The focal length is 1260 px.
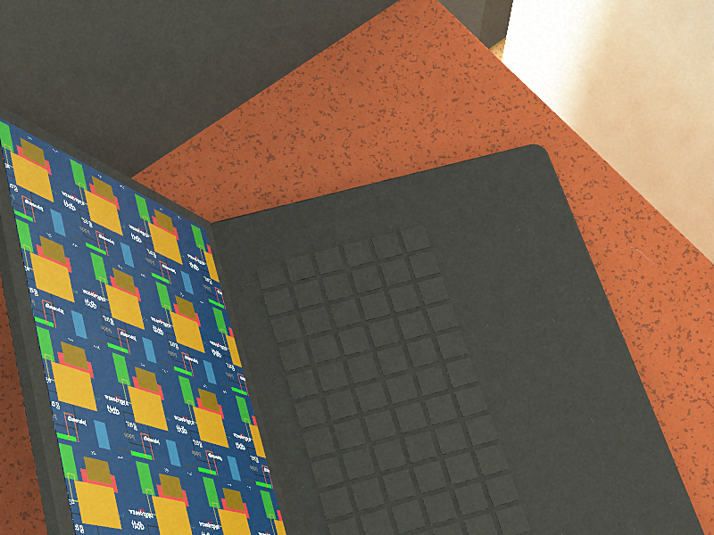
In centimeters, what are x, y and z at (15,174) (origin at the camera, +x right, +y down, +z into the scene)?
(-17.0, -4.6, 62.4)

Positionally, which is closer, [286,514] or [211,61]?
[286,514]

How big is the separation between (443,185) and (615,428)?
19.2 cm

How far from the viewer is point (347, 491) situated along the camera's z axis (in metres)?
0.731

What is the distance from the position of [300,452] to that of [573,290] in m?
0.200

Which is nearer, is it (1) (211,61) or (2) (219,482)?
(2) (219,482)

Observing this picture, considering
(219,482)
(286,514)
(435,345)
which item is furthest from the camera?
(435,345)

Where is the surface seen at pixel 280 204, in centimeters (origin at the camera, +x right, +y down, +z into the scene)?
(-5.0, -4.1, 82.7)

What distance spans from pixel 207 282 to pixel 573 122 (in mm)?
477

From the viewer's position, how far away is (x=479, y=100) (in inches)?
34.03

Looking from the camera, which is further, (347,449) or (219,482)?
(347,449)

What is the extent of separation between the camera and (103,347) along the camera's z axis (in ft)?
2.053

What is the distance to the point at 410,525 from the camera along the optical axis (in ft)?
2.366

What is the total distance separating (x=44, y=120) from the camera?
28.53 inches

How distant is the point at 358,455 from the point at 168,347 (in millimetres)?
135

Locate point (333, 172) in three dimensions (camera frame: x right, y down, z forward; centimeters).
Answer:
(-1.6, -6.3, 83.8)

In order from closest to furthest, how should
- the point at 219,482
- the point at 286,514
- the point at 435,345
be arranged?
the point at 219,482 → the point at 286,514 → the point at 435,345

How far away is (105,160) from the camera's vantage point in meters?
0.798

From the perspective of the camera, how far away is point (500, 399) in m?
0.756

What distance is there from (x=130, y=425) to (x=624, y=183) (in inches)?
15.26

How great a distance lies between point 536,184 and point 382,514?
0.243 metres

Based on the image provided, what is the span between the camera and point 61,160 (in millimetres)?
670

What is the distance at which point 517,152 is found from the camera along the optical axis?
2.730 ft
